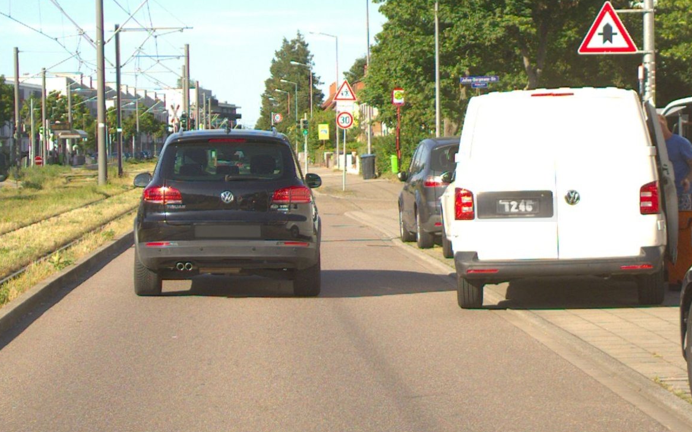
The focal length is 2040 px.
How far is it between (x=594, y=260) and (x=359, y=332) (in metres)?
2.48

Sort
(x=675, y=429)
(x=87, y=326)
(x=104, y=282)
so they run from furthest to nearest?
(x=104, y=282) > (x=87, y=326) > (x=675, y=429)

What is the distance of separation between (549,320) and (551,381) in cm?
443

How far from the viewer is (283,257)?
1906 cm

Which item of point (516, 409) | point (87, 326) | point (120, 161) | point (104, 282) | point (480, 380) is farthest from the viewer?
point (120, 161)

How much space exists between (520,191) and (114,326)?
12.2 feet

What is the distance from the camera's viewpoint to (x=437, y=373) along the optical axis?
13.4 meters

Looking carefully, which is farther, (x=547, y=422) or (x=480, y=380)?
(x=480, y=380)

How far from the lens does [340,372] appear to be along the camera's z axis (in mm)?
13399

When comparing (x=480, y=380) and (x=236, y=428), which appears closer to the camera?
(x=236, y=428)

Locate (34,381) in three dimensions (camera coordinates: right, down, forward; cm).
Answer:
(-197, 104, 1282)

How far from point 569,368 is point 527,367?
29cm

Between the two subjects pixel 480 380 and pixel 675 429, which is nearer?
pixel 675 429

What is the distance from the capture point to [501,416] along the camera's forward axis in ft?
36.8

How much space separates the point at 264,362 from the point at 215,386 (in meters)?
1.36

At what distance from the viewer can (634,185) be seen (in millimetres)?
17580

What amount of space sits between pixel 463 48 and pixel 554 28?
18.4 ft

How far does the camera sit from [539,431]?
10.7 meters

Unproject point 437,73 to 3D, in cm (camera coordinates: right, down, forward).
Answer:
(310, -478, 6901)

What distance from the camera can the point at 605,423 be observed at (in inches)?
432

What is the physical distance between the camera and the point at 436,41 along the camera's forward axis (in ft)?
220

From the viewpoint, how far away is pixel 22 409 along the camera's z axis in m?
11.5

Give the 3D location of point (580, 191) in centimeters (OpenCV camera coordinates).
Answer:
(201, -21, 1762)
